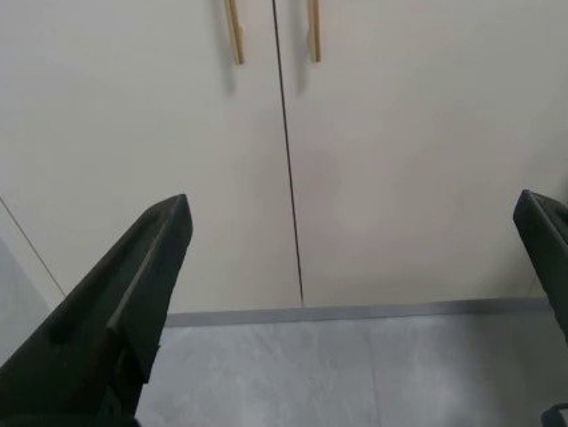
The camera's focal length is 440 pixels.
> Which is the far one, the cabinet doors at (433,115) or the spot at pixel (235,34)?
The cabinet doors at (433,115).
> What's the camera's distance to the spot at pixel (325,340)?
81.8 cm.
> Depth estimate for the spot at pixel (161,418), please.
72.7 cm.
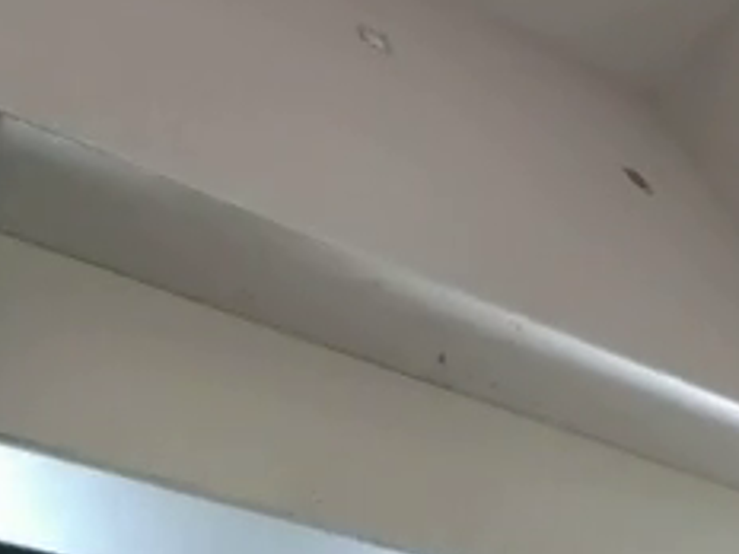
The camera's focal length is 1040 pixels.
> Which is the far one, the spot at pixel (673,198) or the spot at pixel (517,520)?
The spot at pixel (673,198).
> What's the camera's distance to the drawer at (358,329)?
15.2 cm.
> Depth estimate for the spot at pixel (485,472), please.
15.2 cm.
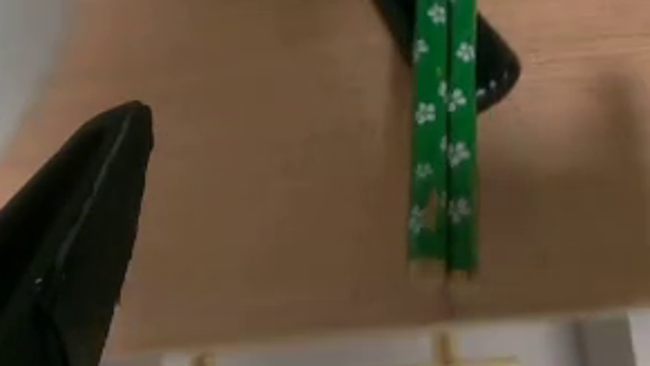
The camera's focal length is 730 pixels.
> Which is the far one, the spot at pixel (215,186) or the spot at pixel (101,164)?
The spot at pixel (215,186).
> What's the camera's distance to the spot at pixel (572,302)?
17.1 cm.
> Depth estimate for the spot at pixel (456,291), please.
17.5 cm.
